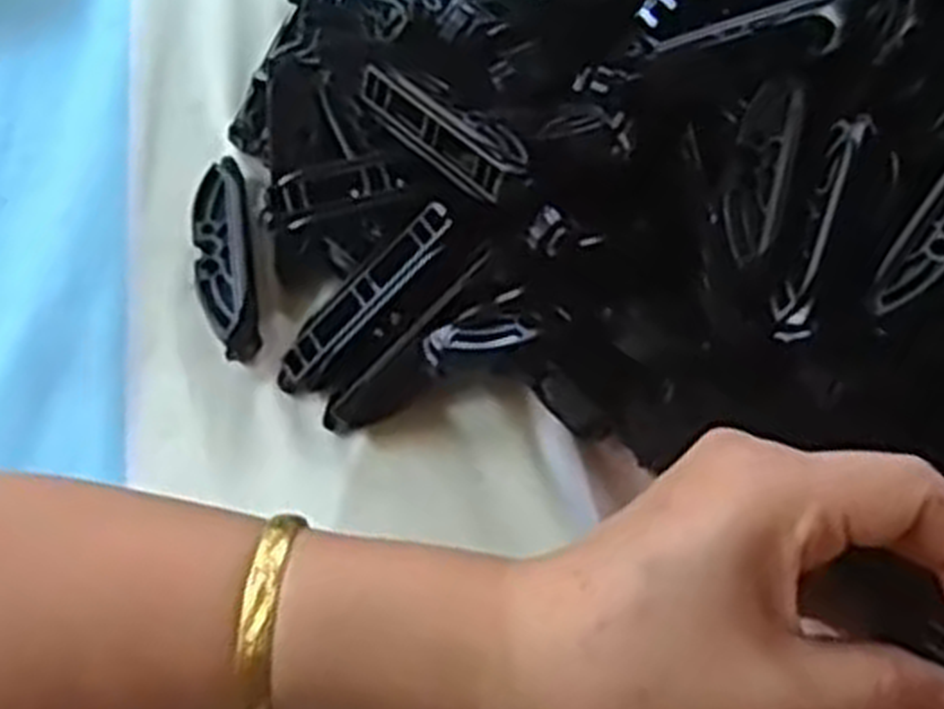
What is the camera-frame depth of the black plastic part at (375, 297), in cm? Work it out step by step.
Edges: (448, 208), (280, 388)
True size parallel to the image plane ≈ 8.0 cm
Size in pixels = √((448 − 280)² + (388 − 208)²) = 246 px
Focal length ≈ 1180 px
Depth = focal length × true size ÷ size in pixels = 1180 × 8.0 ÷ 246 = 38.4 cm
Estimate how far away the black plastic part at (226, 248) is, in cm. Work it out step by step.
Edges: (225, 156), (242, 364)
True size parallel to the image plane ≈ 7.2 cm
Size in pixels = √((242 − 225)² + (364 − 156)²) = 209 px
Depth = focal length × true size ÷ size in pixels = 1180 × 7.2 ÷ 209 = 40.7 cm
